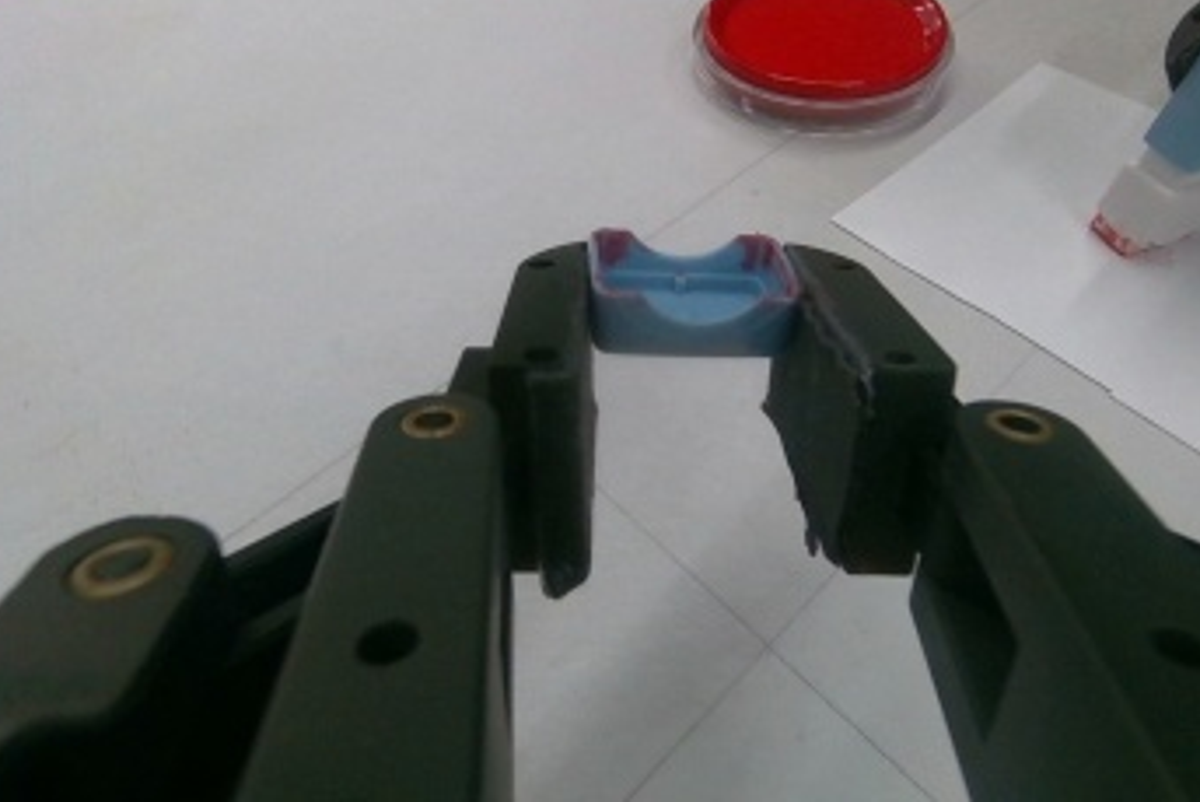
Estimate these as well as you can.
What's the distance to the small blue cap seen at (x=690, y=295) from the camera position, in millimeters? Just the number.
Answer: 85
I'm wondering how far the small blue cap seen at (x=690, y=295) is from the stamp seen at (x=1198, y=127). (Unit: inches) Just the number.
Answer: 5.9
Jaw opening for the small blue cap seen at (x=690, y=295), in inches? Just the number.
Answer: 0.4
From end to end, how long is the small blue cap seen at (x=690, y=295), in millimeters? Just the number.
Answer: 23
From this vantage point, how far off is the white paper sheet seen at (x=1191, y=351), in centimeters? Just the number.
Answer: 17.5
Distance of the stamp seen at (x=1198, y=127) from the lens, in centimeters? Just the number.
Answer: 16.5
